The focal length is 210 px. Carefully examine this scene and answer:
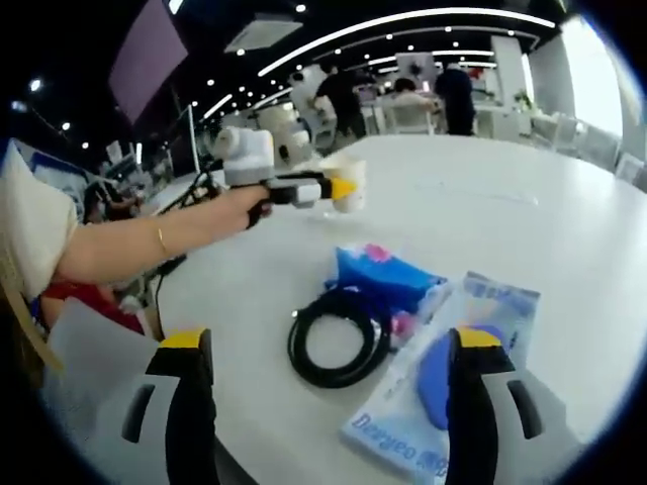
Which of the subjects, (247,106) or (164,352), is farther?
(247,106)

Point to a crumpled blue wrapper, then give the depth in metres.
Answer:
[389, 283], 0.209 metres

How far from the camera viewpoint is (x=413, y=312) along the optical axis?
19.0 cm

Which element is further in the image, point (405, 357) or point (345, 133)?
point (345, 133)

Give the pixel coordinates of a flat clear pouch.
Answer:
(400, 406)

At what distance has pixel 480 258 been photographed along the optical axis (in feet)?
0.781

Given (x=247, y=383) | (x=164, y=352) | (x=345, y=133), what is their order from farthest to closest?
1. (x=345, y=133)
2. (x=247, y=383)
3. (x=164, y=352)

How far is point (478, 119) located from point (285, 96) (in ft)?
14.436

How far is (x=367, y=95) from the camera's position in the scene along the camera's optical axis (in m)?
2.912

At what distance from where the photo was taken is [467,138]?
717mm

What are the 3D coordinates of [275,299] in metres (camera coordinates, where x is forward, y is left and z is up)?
(0.284, 0.072, -0.085)

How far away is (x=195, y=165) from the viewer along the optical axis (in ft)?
1.776

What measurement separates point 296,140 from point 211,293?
310 mm

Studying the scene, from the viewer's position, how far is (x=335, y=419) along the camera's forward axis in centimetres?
13.9

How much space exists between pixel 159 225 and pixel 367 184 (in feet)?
1.511

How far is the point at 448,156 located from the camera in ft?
1.894

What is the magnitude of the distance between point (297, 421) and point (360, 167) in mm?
330

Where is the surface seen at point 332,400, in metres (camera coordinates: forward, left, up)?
(0.156, -0.004, -0.149)

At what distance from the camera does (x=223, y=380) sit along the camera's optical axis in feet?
0.619

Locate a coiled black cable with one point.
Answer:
(339, 349)
